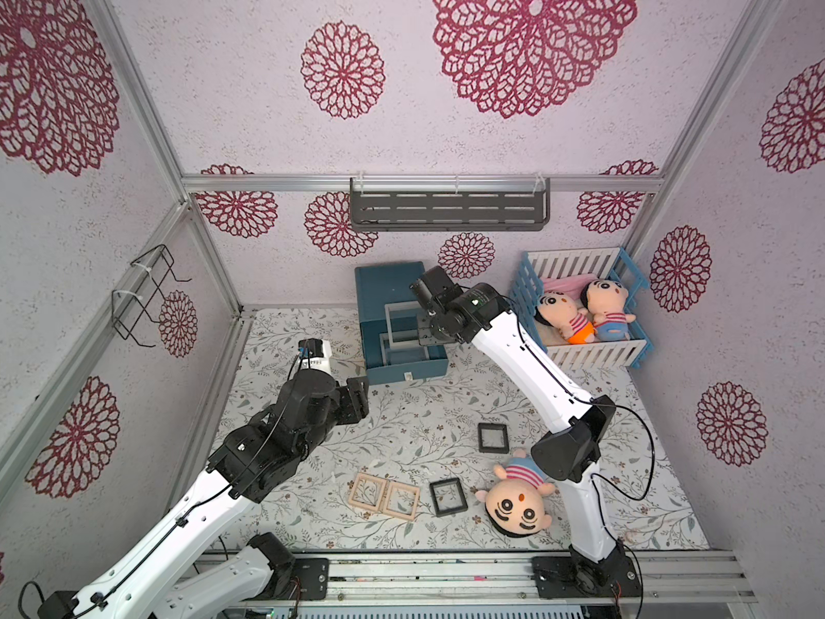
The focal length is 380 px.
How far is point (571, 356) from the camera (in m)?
1.032
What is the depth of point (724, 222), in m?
0.808
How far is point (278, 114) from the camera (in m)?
0.847
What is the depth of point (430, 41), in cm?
74.8
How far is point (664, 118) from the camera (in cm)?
86.0
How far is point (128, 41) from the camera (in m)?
0.745
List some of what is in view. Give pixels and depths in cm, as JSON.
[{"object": "pink crib blanket", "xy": [576, 284], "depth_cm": 114.0}, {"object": "plush doll blue pants", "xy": [605, 299], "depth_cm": 103.9}, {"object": "aluminium front rail", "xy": [358, 581], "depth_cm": 76.6}, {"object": "plush doll striped hat", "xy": [513, 503], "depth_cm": 76.4}]
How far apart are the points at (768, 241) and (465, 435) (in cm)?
71.3
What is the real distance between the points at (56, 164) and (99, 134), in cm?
13.2
